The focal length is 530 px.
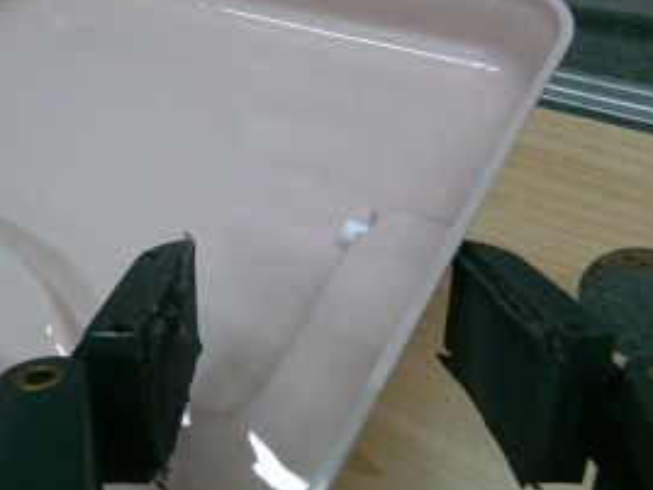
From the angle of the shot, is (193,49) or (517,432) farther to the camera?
(193,49)

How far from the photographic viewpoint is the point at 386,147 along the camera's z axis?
164 millimetres

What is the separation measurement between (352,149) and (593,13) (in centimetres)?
122.9

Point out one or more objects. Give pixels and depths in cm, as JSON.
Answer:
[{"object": "lid", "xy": [166, 137], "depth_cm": 17.2}]

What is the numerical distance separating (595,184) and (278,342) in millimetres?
176

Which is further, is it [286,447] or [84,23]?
[84,23]

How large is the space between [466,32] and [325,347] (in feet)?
0.363

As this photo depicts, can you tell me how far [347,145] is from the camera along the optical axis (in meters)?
0.165

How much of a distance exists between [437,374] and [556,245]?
7.4 centimetres

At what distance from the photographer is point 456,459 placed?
0.605 feet

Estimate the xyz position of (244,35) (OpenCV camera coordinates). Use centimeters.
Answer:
(-3.0, -7.6, 19.1)

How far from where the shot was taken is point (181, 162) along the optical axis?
166 millimetres

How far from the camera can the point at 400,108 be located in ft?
0.557

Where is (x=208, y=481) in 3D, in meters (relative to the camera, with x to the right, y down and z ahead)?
(-0.022, 0.044, 0.097)

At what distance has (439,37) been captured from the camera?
174mm

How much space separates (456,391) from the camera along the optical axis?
196mm

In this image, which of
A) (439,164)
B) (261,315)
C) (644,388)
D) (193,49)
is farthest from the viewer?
(193,49)

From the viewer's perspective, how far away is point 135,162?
16.7cm
